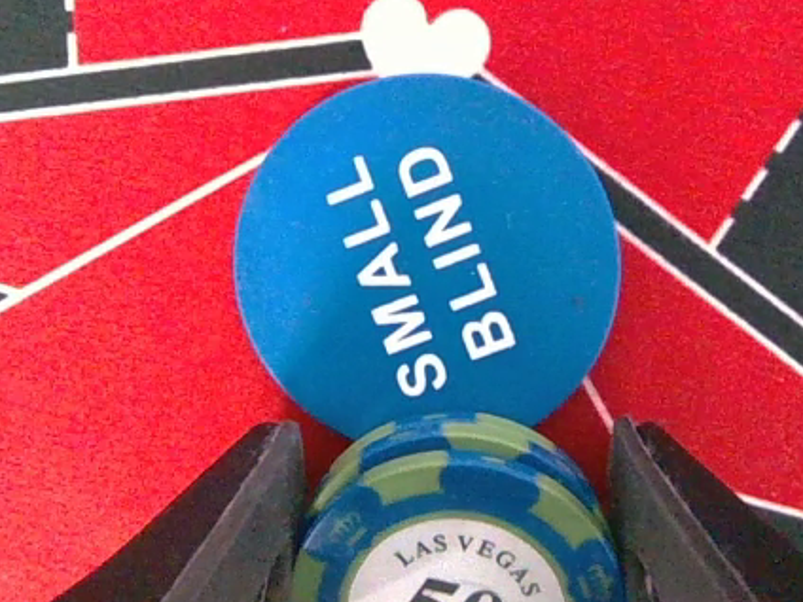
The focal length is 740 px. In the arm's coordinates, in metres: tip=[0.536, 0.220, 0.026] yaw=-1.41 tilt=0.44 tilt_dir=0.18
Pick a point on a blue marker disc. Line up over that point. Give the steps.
Blue marker disc: pixel (428, 247)
Spot straight below the gripper: (455, 465)
Offset right in the picture: about -0.003 m
Offset up in the picture: about 0.029 m
Picture right, in the arm's axes = (cos(yaw), sin(yaw)) = (cos(-1.41), sin(-1.41)) = (0.160, -0.987)
Picture up, in the arm's axes = (-sin(yaw), cos(yaw)) = (0.987, 0.160)
Move = offset right * picture right + offset up * picture up = -0.003 * (0.160, -0.987) + 0.029 * (0.987, 0.160) = (0.028, 0.008) m
Target = tip + move = (0.536, 0.220) + (0.028, 0.008) = (0.564, 0.228) m
Length of the move = sqrt(0.028^2 + 0.008^2) = 0.029 m
Lined up to begin with (within 0.02 m)? 0.029 >= 0.02, so no
